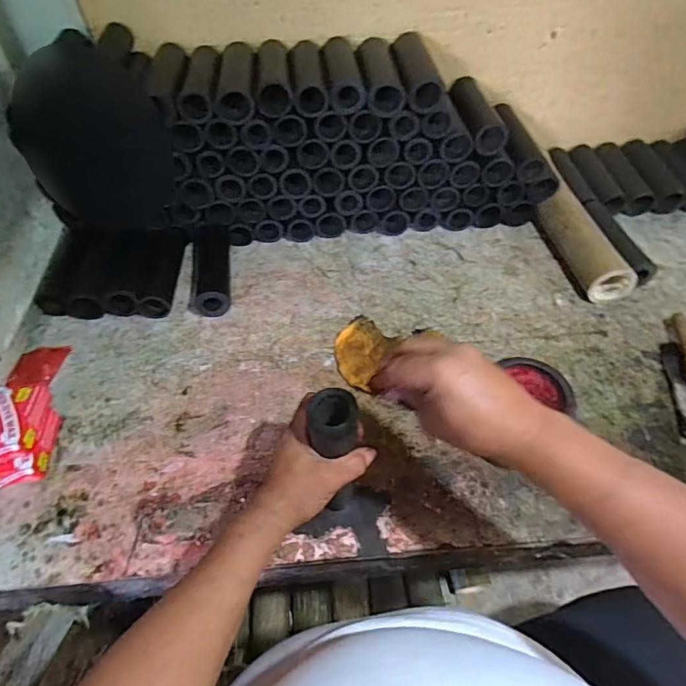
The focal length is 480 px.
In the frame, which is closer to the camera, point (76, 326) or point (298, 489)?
point (298, 489)

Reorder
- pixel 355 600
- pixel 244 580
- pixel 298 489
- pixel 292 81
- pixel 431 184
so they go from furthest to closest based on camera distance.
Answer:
pixel 355 600
pixel 431 184
pixel 292 81
pixel 298 489
pixel 244 580

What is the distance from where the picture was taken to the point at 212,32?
2.597 feet

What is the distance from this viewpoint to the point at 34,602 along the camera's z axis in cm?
59.6

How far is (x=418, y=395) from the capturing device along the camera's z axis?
38.7cm

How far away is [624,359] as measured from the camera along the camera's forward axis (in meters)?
0.708

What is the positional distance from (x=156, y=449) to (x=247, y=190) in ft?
1.484

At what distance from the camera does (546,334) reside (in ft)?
2.426

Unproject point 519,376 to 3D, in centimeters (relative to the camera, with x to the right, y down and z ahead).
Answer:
(21.1, 4.0, 57.9)

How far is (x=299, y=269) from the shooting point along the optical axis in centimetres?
84.9

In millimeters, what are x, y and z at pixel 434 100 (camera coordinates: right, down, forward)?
(139, -370, 716)

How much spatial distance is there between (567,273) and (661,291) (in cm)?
14.7

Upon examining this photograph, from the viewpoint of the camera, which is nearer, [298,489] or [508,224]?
[298,489]

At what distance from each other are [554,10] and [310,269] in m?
0.610

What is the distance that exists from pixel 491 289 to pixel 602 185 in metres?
0.357

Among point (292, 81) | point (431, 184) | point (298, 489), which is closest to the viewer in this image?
point (298, 489)

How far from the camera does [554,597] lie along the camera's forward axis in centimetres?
101.5

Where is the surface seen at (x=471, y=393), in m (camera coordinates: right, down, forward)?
(0.096, 0.037, 0.361)

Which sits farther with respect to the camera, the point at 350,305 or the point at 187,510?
the point at 350,305

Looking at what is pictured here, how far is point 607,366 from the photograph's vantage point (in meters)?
0.697

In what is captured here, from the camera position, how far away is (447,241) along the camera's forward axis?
2.922ft

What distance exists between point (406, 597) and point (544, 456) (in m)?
0.729

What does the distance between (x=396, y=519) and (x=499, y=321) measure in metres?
0.361
